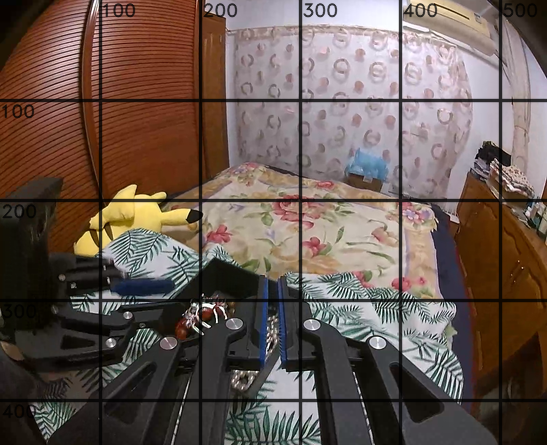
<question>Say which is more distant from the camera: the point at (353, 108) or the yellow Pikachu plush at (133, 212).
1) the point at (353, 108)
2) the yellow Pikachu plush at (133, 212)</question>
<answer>1)</answer>
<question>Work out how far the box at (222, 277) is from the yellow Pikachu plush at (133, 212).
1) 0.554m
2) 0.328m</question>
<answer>1)</answer>
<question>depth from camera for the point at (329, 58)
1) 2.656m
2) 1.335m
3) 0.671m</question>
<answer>2)</answer>
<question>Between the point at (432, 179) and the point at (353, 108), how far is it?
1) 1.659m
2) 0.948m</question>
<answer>2)</answer>
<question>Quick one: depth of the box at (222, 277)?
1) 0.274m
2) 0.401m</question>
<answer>1)</answer>
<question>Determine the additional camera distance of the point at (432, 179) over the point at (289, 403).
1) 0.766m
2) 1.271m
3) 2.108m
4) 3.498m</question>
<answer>2)</answer>
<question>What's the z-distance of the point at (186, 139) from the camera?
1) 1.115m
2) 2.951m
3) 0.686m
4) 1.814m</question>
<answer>1)</answer>
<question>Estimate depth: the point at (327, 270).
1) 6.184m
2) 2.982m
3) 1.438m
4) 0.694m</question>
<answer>4)</answer>
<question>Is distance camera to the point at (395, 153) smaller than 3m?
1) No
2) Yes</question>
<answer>2)</answer>
